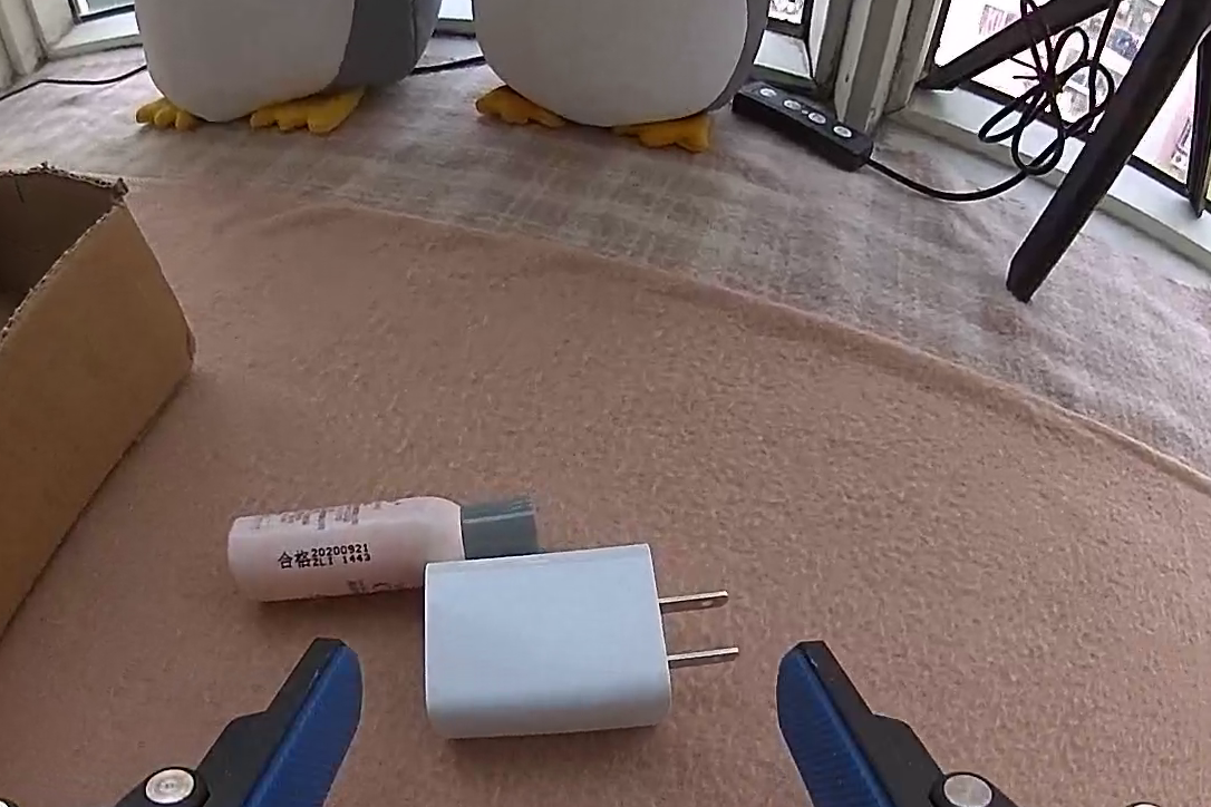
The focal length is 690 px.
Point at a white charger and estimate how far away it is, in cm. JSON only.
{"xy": [535, 641], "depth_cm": 12.8}
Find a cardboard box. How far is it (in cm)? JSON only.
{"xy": [15, 319], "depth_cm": 11.9}
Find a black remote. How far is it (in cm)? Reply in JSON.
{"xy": [801, 118], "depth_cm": 27.1}
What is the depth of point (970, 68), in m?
0.249
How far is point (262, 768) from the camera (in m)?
0.075
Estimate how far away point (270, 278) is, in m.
0.221
